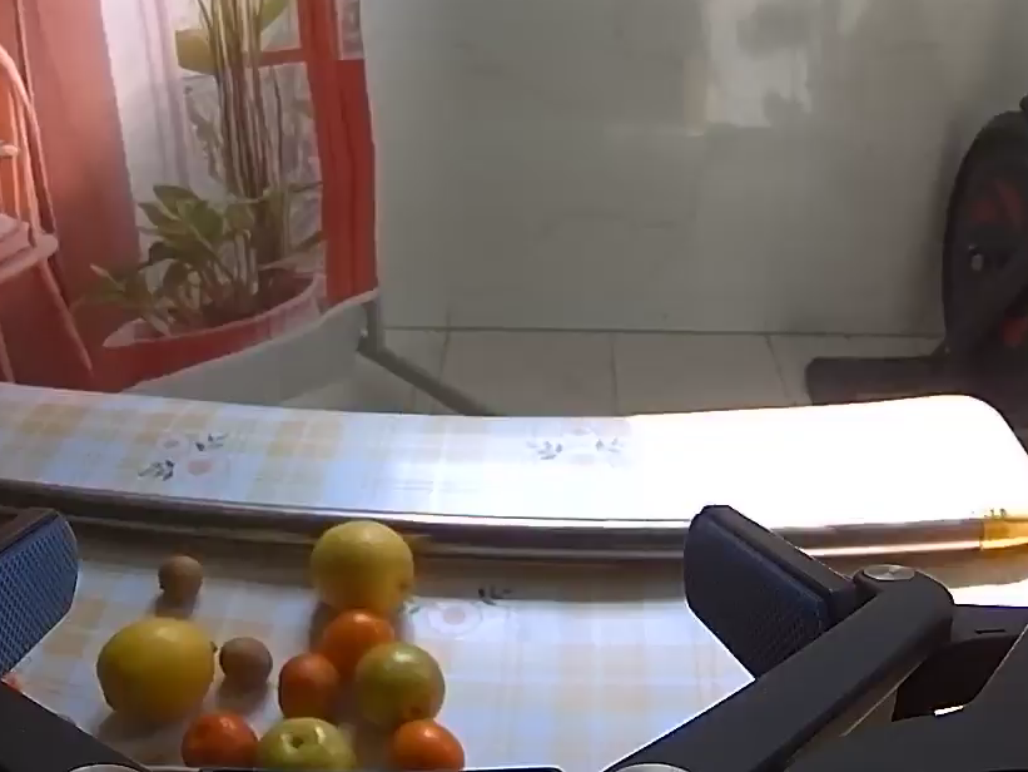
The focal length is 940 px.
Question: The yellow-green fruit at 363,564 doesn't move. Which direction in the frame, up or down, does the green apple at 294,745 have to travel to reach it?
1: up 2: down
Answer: 1

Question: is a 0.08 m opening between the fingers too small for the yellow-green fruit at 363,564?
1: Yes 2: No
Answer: 2

